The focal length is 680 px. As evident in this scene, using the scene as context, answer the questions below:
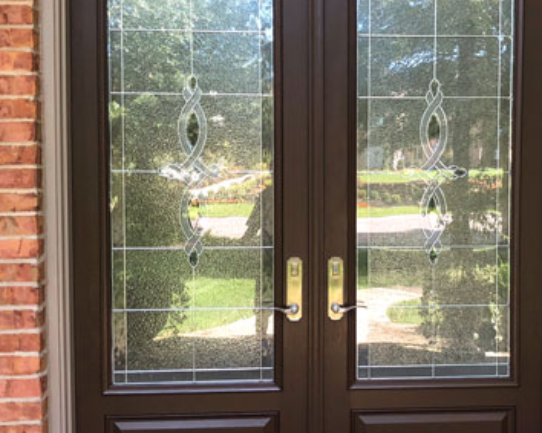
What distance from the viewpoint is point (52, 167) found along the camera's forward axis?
2.64 meters

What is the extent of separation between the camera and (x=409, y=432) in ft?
9.09

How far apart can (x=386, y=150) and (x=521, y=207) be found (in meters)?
0.60

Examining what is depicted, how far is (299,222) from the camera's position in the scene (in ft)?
8.98

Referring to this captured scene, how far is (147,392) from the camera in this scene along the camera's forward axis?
2.78 meters

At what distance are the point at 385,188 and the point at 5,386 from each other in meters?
1.63

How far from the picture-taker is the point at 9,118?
2.56 metres

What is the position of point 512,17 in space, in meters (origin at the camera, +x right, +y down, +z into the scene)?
(0.98, -0.81, 2.70)

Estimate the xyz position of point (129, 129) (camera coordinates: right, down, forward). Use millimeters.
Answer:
(-559, -346, 2757)

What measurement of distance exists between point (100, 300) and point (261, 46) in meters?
1.20

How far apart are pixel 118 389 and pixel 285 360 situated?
0.68m

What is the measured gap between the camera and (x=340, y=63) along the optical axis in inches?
107

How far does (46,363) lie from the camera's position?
2.65 metres

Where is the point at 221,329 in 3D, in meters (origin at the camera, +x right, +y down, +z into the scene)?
(-0.20, 0.46, 2.80)

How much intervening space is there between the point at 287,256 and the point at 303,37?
880mm

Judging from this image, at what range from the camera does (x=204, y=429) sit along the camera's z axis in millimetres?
2782

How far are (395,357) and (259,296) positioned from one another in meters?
0.62

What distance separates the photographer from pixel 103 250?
2.75 meters
